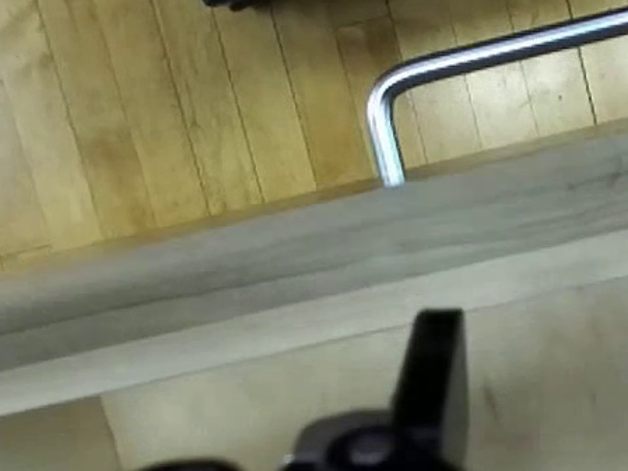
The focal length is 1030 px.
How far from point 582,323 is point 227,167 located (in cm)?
79.1

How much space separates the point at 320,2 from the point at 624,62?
30.5cm

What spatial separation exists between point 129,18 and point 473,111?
0.357 metres

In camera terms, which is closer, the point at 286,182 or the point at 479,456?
the point at 479,456

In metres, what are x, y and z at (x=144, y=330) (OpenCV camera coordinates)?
(-0.035, 0.021, 0.236)

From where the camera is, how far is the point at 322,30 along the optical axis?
1039 millimetres

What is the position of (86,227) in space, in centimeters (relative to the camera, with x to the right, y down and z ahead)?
(-22.5, -0.9, 112.9)

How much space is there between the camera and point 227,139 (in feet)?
3.534

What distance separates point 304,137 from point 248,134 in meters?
0.057

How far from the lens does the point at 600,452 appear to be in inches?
12.47

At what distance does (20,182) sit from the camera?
1.144 m

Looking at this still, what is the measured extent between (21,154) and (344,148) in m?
0.334

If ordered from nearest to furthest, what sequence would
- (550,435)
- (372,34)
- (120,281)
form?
1. (120,281)
2. (550,435)
3. (372,34)

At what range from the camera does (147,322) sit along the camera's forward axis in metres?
0.235

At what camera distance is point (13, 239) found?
1153 mm

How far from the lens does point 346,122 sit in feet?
3.418

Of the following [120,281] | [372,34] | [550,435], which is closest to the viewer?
[120,281]

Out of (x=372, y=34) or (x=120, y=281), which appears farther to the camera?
(x=372, y=34)

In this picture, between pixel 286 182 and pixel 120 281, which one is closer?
pixel 120 281

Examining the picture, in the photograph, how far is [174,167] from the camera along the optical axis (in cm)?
109.6

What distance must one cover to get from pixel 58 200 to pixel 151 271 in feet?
3.055

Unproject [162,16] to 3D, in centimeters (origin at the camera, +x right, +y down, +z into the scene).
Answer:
(-14.4, -21.9, 108.3)

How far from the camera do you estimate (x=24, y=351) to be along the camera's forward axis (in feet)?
0.807
